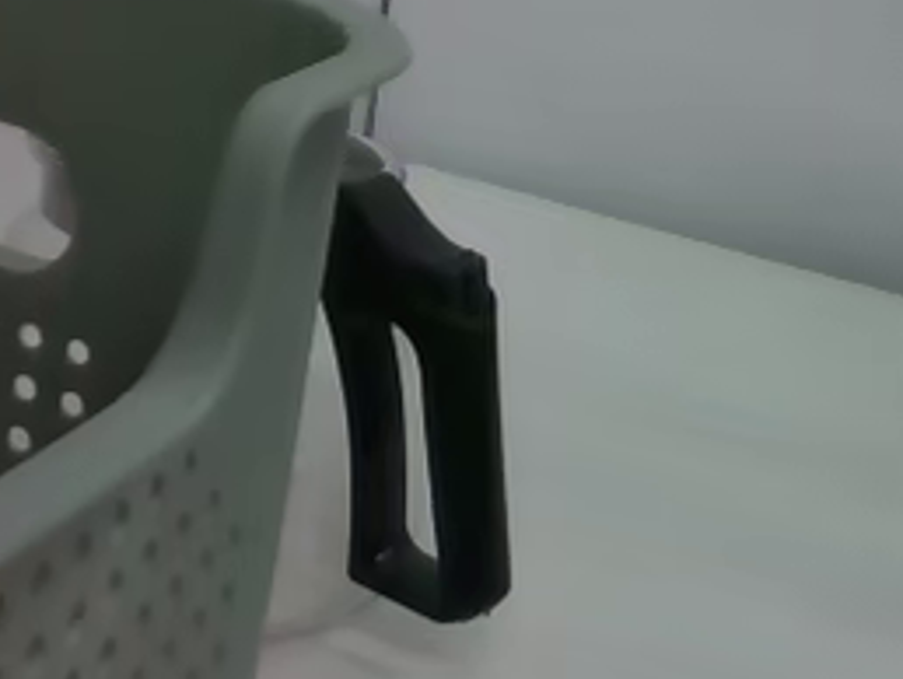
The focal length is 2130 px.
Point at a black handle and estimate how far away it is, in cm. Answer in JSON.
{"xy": [397, 274], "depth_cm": 49.9}
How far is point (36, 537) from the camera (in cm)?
24.6
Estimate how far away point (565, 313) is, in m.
0.81
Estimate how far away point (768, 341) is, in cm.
82.7
